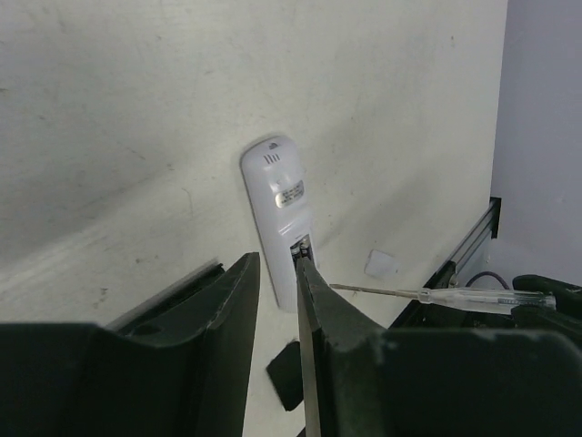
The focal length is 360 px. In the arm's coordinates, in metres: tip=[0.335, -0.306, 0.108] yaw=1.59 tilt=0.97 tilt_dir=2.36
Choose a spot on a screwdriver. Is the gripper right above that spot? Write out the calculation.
Screwdriver: pixel (467, 299)
Spot straight below the gripper: (169, 221)
Error right in the image ≈ 0.117 m
Error up in the image ≈ -0.045 m
Image right, in the arm's axes = (cos(yaw), sin(yaw)) = (cos(1.59), sin(1.59)) = (-0.019, 1.000)
Image up, in the arm's axes = (-sin(yaw), cos(yaw)) = (-1.000, -0.019)
Move = error right × image right + error up × image up = 0.117 × (-0.019, 1.000) + (-0.045) × (-1.000, -0.019) = (0.043, 0.118) m
Goal = tip + move = (0.335, -0.306) + (0.043, 0.118) = (0.378, -0.188) m
Distance to move = √(0.043² + 0.118²) = 0.126 m
Lined up (within 0.02 m)? 0.126 ≥ 0.02, so no
